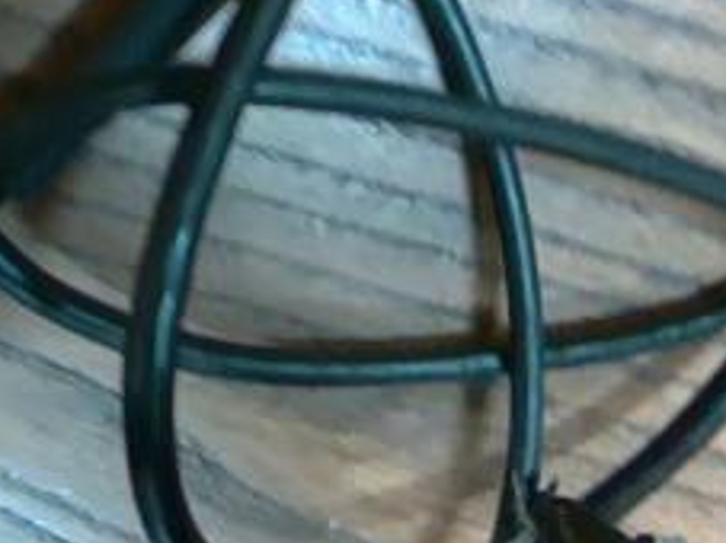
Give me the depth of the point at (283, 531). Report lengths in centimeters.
Along the camera's viewing axis, the point at (283, 531) is 13.7 cm out.
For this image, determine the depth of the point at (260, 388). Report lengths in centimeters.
The scene depth at the point at (260, 388) is 13.2 cm.
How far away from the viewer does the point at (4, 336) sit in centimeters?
The point at (4, 336) has a depth from the camera of 12.1 cm.
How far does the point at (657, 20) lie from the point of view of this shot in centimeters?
The distance from the camera to the point at (657, 20) is 13.4 cm.
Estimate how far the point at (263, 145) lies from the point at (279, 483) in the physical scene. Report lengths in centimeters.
The point at (279, 483) and the point at (263, 145) are 4.4 cm apart.
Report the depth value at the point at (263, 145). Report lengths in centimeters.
Seen from the camera, the point at (263, 145) lies at a depth of 12.4 cm.
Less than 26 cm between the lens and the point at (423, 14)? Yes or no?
yes
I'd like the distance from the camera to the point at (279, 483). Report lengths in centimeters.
Relative to the camera, the point at (279, 483) sits at a depth of 13.5 cm.
